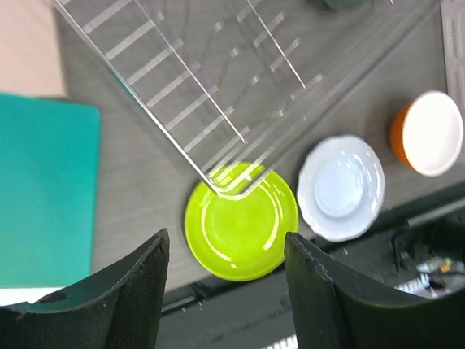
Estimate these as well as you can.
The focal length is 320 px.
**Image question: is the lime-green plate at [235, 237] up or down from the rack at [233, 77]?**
down

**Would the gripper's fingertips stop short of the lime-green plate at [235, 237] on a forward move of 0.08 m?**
yes

